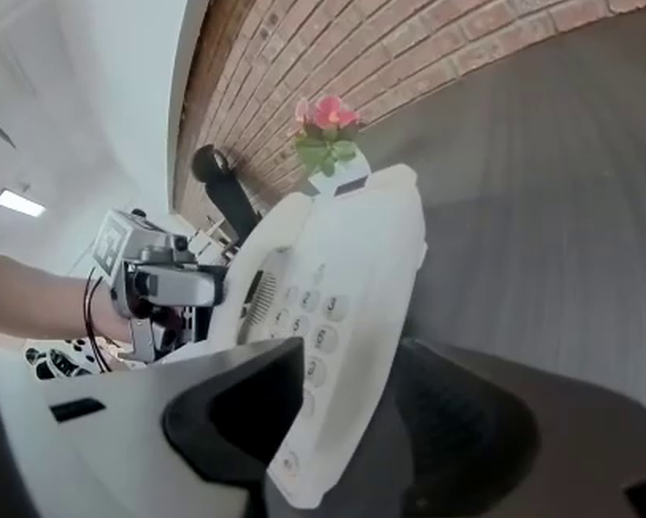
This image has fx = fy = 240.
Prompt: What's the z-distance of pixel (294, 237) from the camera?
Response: 19.9 cm.

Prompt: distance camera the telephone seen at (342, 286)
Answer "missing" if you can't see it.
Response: 13.9 cm.

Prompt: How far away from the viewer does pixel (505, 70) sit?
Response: 27.2 cm.

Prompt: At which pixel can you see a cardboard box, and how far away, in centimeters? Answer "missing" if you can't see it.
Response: missing

